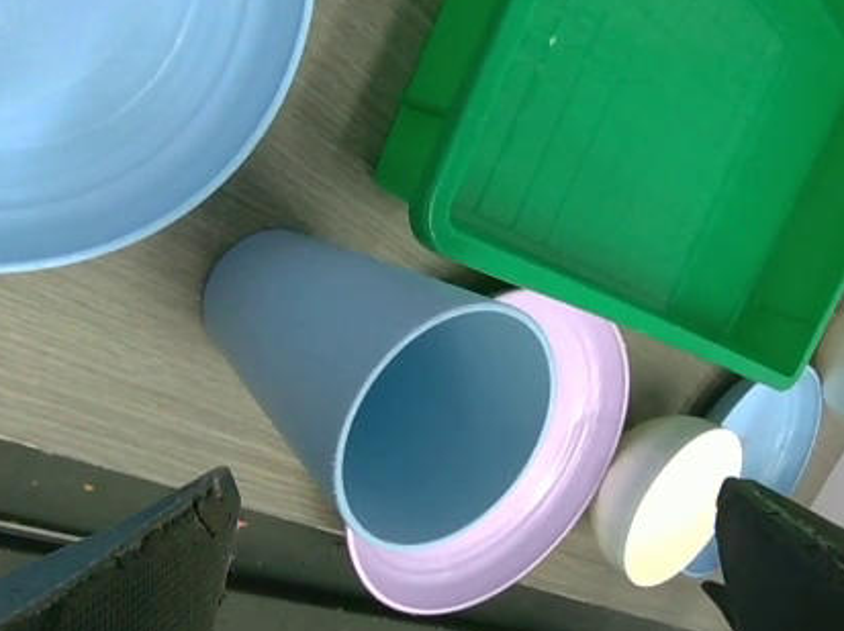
Should the light blue plate at [72, 60] go left or right if it is to be horizontally centred in this photo?
=> Right
With the blue plastic cup as reference, answer right or left: where is the light blue plate at [72, 60] in the image?
=> Left
In camera-relative terms, what left/right, up/down and forward/back movement carries the green plastic bin at [671, 96] to the position of the lilac plate at [448, 576]? Roughly is fine.
=> Left 13cm / down 27cm / forward 3cm
Does the blue plastic cup have a width above 5cm?
=> Yes
Direction in the image for moving the blue plastic cup to the lilac plate at [448, 576]? Answer up or down.
=> Down
